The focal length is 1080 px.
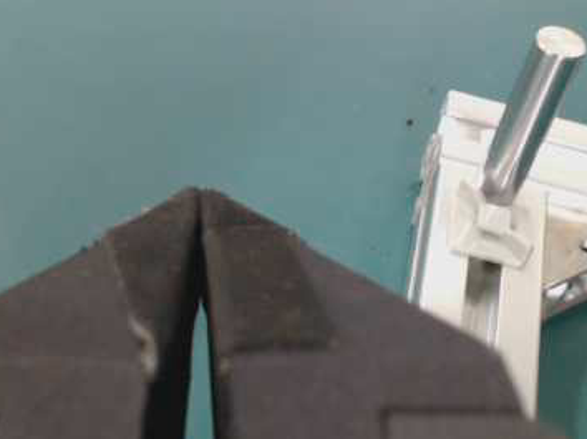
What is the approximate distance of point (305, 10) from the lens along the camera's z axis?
36.7cm

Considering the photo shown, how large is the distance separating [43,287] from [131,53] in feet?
0.808

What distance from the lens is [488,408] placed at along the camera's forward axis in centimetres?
8.2

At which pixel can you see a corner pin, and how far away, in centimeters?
(534, 113), 24.5 centimeters

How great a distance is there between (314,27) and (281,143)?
2.26 inches

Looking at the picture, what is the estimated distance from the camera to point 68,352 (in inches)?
3.30

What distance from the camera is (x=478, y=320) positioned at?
268 millimetres

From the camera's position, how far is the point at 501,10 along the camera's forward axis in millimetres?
386

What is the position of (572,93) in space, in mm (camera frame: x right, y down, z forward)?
(92, -42, 364)

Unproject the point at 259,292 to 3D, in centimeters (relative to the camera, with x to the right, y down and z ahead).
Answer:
(-0.3, 0.7, 10.2)

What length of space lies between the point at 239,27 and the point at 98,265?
0.256 m

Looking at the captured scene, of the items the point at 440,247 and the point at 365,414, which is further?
the point at 440,247

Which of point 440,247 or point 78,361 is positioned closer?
point 78,361

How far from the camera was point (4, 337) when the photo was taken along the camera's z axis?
0.087 m

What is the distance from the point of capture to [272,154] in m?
0.320

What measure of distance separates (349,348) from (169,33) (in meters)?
0.272

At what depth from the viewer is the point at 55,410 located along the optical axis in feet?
0.253

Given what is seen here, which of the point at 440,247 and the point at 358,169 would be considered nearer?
the point at 440,247
